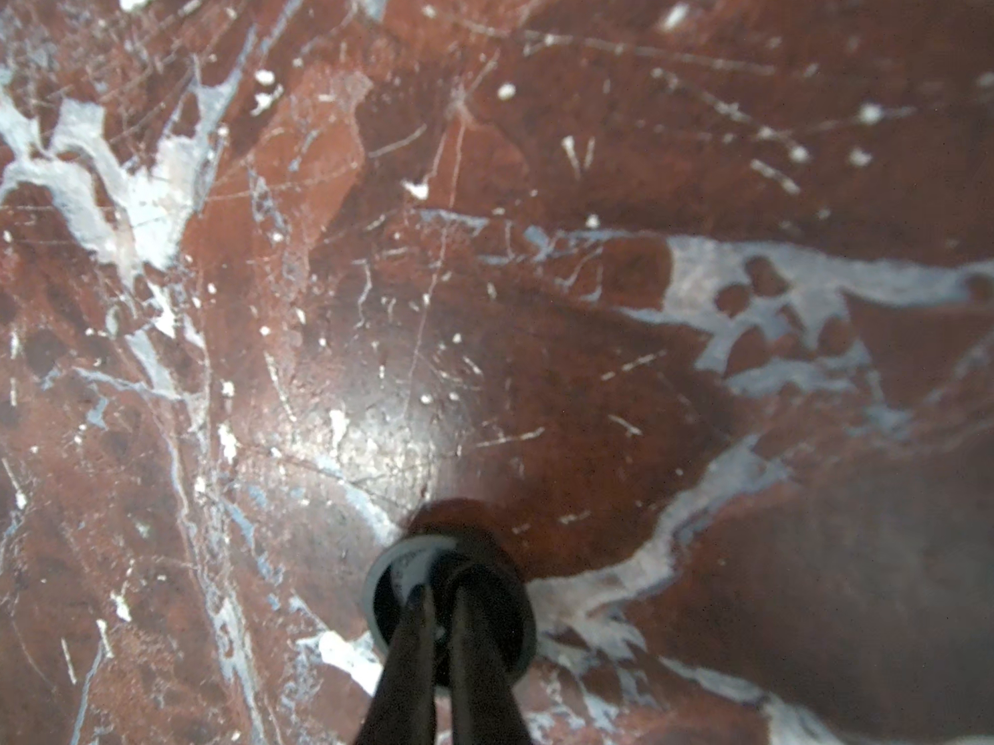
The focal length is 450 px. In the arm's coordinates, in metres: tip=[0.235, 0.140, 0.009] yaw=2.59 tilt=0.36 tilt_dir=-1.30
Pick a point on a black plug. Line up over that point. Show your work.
Black plug: pixel (387, 589)
Going straight down, the gripper lands at: (441, 604)
Offset right in the picture ≈ -0.013 m
Offset up in the picture ≈ -0.001 m
Picture right, in the arm's axes = (cos(yaw), sin(yaw)) = (cos(2.59), sin(2.59)) = (-0.852, 0.524)
Picture up, in the arm's axes = (-sin(yaw), cos(yaw)) = (-0.524, -0.852)
Move = offset right · picture right + offset up · picture up = -0.013 · (-0.852, 0.524) + (-0.001) · (-0.524, -0.852) = (0.012, -0.006) m
New position = tip + move = (0.235, 0.140) + (0.012, -0.006) = (0.247, 0.134) m
Distance to move = √(0.012² + (-0.006)²) = 0.013 m
Lined up before moving (within 0.02 m)? 0.013 < 0.02, so yes
